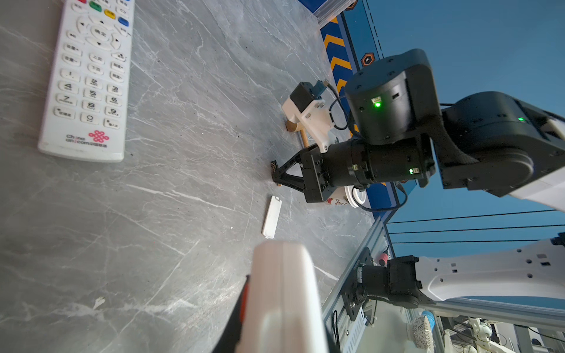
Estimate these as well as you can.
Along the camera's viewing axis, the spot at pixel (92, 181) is 17.1cm out.
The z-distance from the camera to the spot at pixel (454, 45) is 55.3cm.
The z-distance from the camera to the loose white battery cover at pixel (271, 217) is 31.5cm.
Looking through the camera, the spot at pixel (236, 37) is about 35.2cm away.
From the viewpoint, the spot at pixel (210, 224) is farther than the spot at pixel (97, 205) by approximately 7.3cm.
